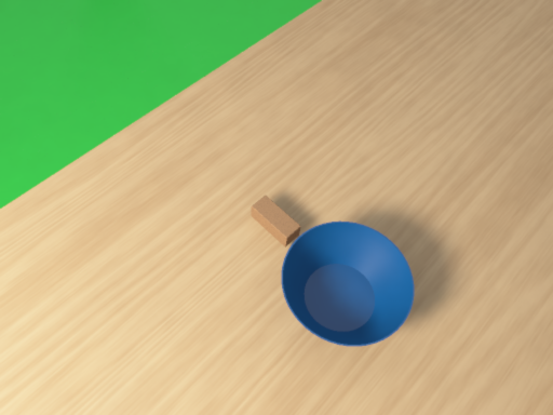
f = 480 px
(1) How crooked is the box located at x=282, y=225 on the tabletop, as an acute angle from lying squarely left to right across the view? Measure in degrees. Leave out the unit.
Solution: 45
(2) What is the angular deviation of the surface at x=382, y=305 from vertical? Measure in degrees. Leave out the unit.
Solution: 33
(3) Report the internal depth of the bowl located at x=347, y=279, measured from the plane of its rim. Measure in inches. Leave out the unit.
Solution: 2.1
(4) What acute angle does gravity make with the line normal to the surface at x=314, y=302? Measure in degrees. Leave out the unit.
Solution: 0
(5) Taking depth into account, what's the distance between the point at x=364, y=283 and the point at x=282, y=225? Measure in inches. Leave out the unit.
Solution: 4.9
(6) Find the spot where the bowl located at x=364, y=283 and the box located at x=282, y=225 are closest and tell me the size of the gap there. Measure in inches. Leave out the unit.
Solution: 1.2
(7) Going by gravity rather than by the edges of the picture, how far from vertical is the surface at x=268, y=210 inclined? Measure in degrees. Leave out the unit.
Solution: 90
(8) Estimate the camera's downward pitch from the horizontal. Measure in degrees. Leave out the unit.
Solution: 58
